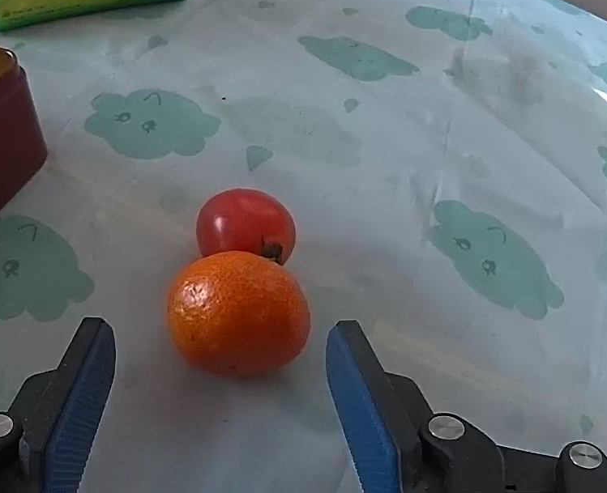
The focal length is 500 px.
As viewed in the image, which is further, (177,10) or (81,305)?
(177,10)

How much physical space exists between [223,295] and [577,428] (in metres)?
0.14

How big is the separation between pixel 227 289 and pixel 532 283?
0.13 meters

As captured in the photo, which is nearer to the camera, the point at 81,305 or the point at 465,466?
the point at 465,466

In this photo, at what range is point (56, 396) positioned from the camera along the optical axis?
3.13 inches

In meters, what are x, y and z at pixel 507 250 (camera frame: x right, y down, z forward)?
(0.086, 0.003, 0.198)

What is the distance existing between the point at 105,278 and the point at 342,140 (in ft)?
0.40

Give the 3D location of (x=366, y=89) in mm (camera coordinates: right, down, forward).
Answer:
(35, -82, 254)

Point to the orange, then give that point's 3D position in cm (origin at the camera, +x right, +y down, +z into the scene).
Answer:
[238,312], at (-1.7, 1.7, 12.9)

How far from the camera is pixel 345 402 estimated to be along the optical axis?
102 millimetres

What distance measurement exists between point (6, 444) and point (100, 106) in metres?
0.19

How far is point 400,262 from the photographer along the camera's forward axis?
18.8 cm

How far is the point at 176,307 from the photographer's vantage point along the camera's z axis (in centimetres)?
13.5

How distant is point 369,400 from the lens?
0.09m

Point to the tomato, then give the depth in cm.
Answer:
[245, 224], 15.7 cm

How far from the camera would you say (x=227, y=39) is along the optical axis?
0.889 ft

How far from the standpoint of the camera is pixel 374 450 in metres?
0.08

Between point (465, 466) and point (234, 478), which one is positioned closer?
point (465, 466)

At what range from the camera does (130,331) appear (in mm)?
156
